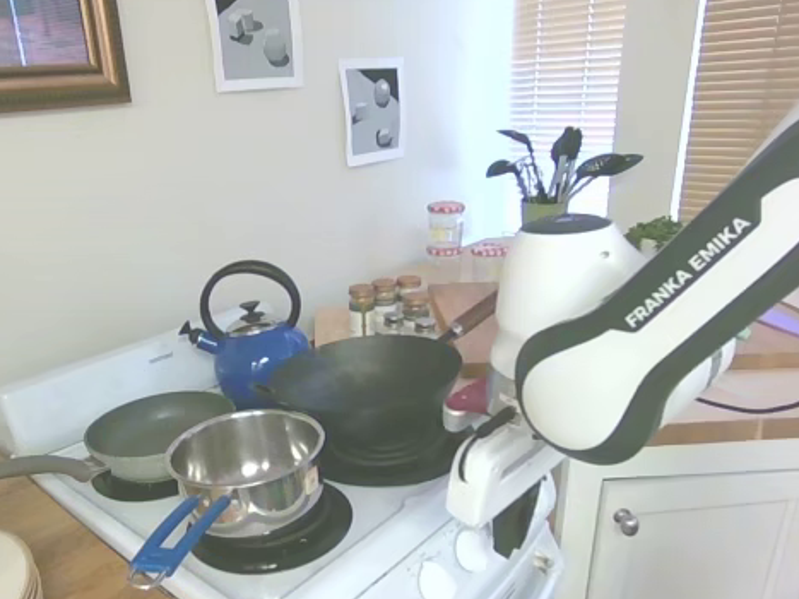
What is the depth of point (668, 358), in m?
0.386
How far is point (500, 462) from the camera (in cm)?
56.4
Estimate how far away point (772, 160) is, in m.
0.335
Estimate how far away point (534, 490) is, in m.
0.656
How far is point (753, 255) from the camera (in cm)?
34.7
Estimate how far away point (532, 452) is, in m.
0.610
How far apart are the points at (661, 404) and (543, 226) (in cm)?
17.6
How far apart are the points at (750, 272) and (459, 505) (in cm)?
30.5
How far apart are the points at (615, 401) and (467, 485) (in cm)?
18.5
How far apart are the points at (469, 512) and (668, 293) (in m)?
0.267
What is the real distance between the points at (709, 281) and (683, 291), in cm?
1.4
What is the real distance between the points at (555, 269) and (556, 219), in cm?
5.1
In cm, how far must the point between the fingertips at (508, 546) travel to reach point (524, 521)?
4.2
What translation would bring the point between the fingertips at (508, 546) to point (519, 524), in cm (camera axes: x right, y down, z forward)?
0.0, -3.1, -3.2
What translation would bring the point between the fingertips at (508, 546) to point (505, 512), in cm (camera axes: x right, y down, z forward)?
-1.5, -4.4, -3.9
